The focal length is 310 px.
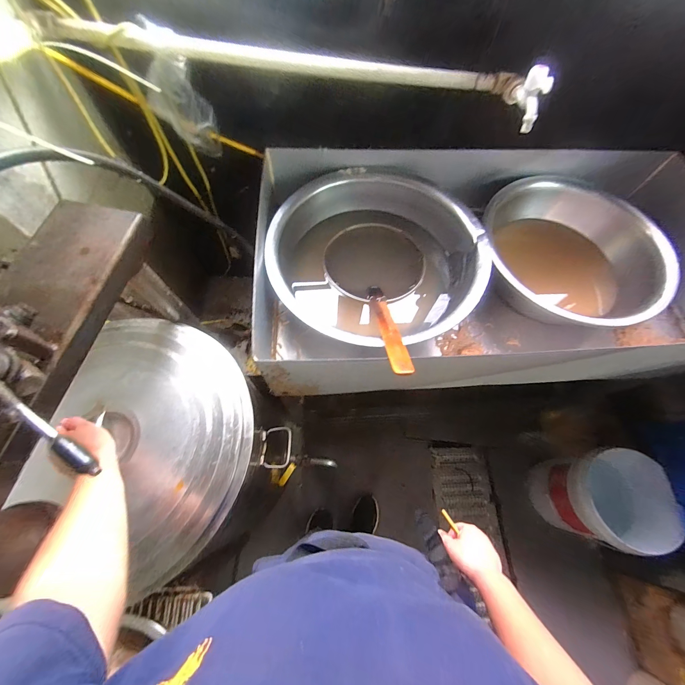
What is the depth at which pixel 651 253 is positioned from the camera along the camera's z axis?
0.825 m

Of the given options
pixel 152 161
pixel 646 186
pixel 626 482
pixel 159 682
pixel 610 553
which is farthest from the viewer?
pixel 610 553

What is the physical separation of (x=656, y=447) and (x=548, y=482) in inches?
14.27

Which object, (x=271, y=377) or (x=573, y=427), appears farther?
(x=573, y=427)

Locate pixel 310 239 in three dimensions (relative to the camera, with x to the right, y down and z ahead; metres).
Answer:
(-0.096, -0.306, 0.909)

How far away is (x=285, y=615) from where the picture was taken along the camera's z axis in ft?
0.804

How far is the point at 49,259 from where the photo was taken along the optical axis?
1.391 ft

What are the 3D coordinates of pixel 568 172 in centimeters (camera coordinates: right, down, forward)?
(68.4, -51.3, 92.4)

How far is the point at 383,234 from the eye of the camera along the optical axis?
93.1 centimetres

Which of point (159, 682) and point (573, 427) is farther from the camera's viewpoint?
point (573, 427)

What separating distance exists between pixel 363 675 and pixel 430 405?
1.299 metres

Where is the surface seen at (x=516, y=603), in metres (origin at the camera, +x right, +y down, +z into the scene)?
(0.229, 0.342, 0.401)

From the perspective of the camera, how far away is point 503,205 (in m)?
0.965

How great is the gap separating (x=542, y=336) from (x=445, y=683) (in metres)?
0.909

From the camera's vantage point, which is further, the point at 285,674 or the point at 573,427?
the point at 573,427

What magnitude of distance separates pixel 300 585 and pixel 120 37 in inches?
35.56

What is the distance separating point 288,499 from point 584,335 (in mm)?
1210

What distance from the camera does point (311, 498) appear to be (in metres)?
1.278

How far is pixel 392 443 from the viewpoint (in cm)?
144.7

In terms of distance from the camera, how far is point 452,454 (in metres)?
1.388

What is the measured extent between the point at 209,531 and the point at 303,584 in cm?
34.1

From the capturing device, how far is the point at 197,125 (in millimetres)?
648

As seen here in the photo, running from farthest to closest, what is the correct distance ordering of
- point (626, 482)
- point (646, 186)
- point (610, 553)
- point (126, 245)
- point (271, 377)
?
point (610, 553), point (626, 482), point (646, 186), point (271, 377), point (126, 245)
